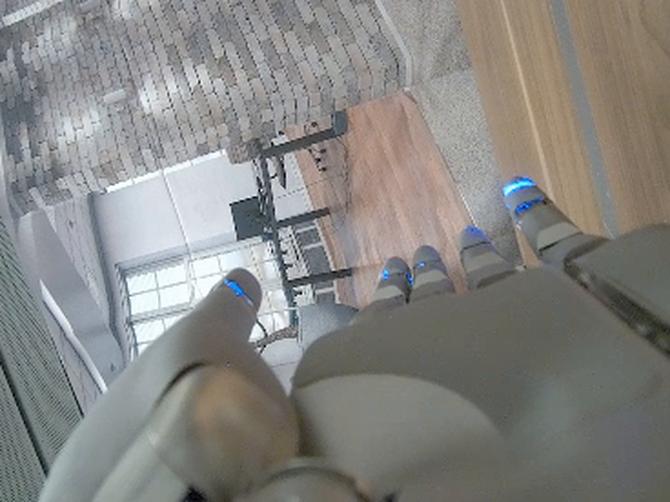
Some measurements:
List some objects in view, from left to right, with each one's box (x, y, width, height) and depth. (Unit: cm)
- window: [118, 240, 171, 113]; 70.7 cm
- black metal rack: [248, 111, 105, 196]; 64.3 cm

